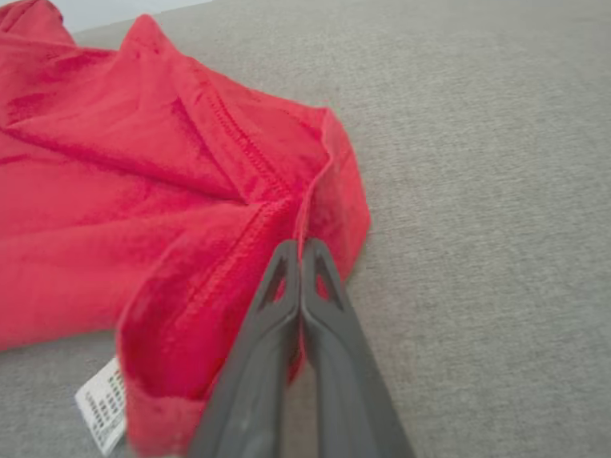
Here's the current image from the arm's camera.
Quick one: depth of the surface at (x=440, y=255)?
14.2 cm

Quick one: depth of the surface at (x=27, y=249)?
15.1 cm

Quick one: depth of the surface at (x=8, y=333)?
14.1 cm

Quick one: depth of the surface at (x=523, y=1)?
26.3 cm

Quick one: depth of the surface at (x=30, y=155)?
20.7 cm

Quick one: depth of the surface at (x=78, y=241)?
15.1 cm

